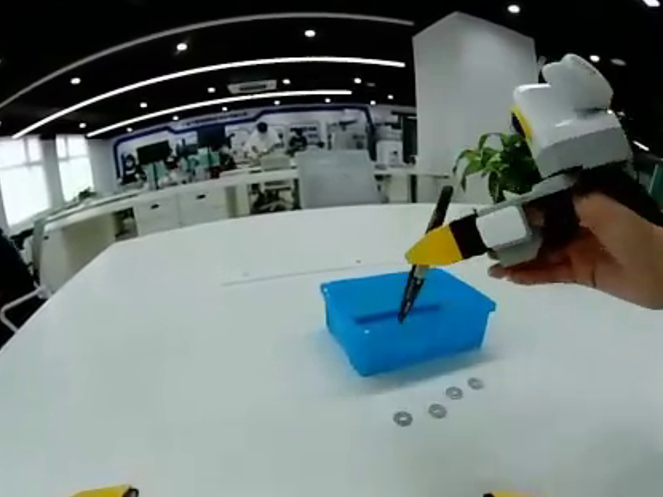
Query: From where this photo was taken, how far away is the spot at pixel (67, 143)? A rough figure will do.
Result: About 431cm
Query: Give me the depth of the tweezers at (411, 293). A rough figure will do.
Result: About 26cm
Query: Less than 20cm from the camera: is that where the container at (406, 325) is? Answer yes or no.
Result: No
Query: Let me know the depth of the spot at pixel (459, 429). A rough figure will do.
Result: About 23cm
Query: What's the additional depth of the spot at pixel (350, 179) compared with the spot at pixel (470, 299)? A rough figure will do.
Result: About 147cm
Query: Say the depth of the washers at (436, 408). A rough figure will do.
Result: About 25cm
